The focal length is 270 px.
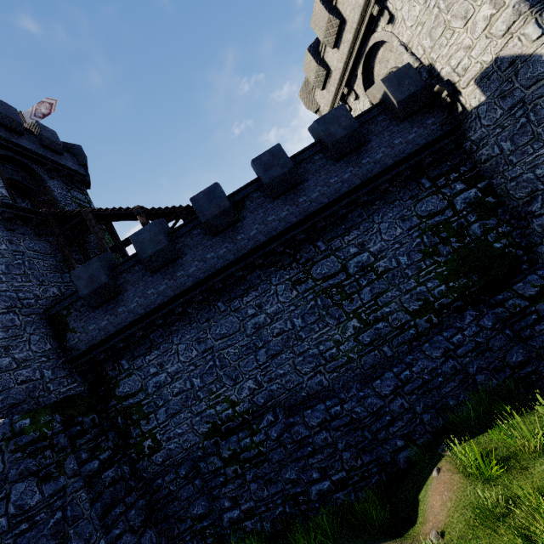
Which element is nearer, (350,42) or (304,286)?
(304,286)

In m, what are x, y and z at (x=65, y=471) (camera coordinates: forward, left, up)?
(8.62, 6.53, -6.31)

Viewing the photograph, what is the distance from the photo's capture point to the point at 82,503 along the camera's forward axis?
27.6ft

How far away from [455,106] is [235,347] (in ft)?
42.6

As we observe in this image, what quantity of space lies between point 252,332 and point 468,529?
814 cm

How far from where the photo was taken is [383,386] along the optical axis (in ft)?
33.4

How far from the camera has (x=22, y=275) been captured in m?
12.1

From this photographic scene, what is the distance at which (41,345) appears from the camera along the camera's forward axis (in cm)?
1120

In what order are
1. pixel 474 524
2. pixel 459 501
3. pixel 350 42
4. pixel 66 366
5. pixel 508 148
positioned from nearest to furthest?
pixel 474 524 < pixel 459 501 < pixel 508 148 < pixel 66 366 < pixel 350 42

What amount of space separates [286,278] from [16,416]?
10369 mm

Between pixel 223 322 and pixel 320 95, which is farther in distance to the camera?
pixel 320 95

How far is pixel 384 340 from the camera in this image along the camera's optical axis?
429 inches

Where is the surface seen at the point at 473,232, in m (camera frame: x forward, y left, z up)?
(10.90, -8.09, 1.58)

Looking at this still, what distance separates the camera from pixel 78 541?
25.2 ft

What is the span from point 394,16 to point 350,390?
15.2 meters

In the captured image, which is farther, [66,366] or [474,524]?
[66,366]

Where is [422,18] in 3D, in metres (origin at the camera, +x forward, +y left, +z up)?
(10.18, -5.61, 9.50)

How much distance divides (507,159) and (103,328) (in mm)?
17319

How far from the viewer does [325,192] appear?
36.7ft

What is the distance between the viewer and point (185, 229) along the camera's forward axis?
1162 cm

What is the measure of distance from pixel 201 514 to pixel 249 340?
6840 mm

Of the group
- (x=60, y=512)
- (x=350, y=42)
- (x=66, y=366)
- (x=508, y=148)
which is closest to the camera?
(x=60, y=512)

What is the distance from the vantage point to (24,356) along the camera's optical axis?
410 inches
